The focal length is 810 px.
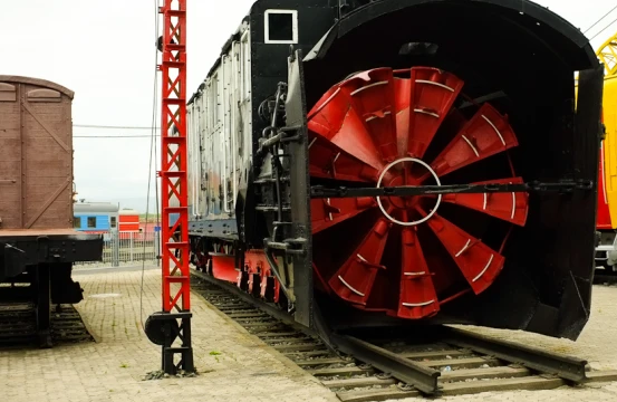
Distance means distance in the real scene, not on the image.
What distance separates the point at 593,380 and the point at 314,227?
120 inches

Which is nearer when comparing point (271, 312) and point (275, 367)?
point (275, 367)

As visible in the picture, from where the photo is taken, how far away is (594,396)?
6769mm

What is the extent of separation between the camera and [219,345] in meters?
10.1

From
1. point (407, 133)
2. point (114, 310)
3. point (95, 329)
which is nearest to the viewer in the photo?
point (407, 133)

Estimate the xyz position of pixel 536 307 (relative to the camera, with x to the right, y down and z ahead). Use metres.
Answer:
(2.50, 1.17, 8.92)

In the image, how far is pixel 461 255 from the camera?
8.81 m

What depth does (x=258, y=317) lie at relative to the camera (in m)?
12.9

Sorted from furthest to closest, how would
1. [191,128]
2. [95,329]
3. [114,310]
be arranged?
[191,128] → [114,310] → [95,329]

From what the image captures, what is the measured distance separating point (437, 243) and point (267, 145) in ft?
7.97

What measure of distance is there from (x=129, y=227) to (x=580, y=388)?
3951 centimetres

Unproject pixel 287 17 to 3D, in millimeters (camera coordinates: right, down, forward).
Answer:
(-246, -2129, 9365)

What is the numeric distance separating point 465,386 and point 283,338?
153 inches

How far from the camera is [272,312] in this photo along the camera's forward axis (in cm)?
1262

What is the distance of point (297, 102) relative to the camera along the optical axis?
7278 mm

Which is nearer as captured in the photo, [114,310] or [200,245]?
[114,310]

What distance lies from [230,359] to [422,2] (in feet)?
14.4

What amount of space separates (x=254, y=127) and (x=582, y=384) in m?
4.40

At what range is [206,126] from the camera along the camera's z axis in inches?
563

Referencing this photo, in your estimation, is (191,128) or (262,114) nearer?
(262,114)

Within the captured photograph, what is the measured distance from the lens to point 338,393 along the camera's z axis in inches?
268

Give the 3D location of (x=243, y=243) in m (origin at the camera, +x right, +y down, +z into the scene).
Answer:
(-0.87, 0.58, 10.96)

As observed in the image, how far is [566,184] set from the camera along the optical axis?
28.2 feet
